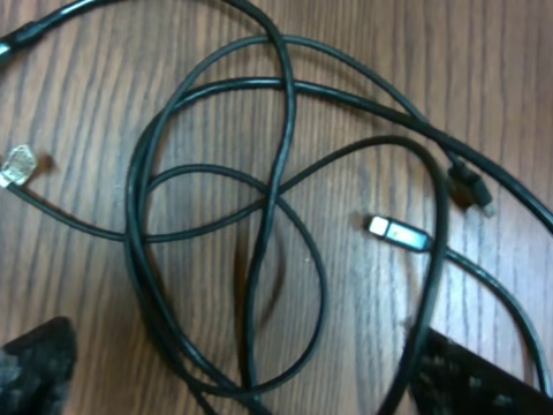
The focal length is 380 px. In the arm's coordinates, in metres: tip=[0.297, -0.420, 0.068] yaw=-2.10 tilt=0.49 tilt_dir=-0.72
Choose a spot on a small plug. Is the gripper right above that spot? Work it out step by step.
Small plug: pixel (468, 189)
Where the gripper would land: (227, 286)
Gap right in the picture: about 0.108 m
Gap up in the picture: about 0.045 m
Picture right, in the arm's axes = (cos(yaw), sin(yaw)) = (cos(-2.10), sin(-2.10)) = (-0.505, -0.863)
Picture up, in the arm's axes = (-sin(yaw), cos(yaw)) = (0.863, -0.505)
Move = gap right * picture right + gap up * picture up = 0.108 * (-0.505, -0.863) + 0.045 * (0.863, -0.505) = (-0.016, -0.116) m
Target = tip + move = (0.297, -0.420) + (-0.016, -0.116) = (0.281, -0.536) m
Length of the move = sqrt((-0.016)^2 + (-0.116)^2) = 0.117 m
Lined up (within 0.02 m)? 0.117 >= 0.02, so no
